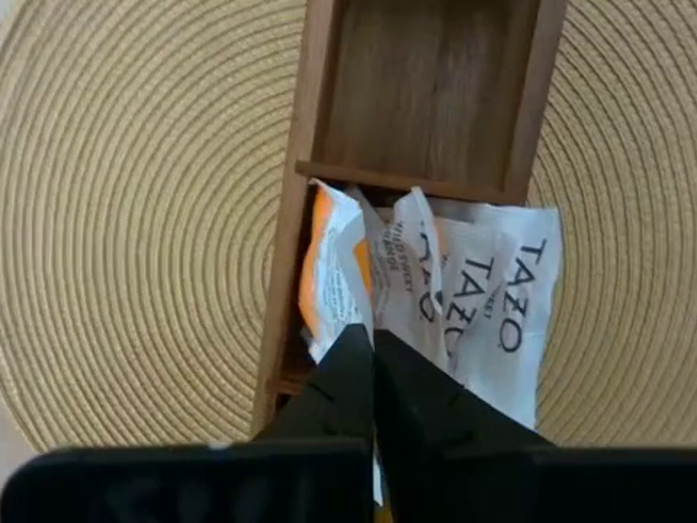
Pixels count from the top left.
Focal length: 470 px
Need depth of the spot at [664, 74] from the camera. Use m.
0.192
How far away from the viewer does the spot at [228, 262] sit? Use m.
0.215
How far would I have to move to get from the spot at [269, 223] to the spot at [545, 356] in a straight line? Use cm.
13.9
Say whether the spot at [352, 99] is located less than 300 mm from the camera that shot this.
yes
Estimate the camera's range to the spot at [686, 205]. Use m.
0.200
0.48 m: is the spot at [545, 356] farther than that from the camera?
no
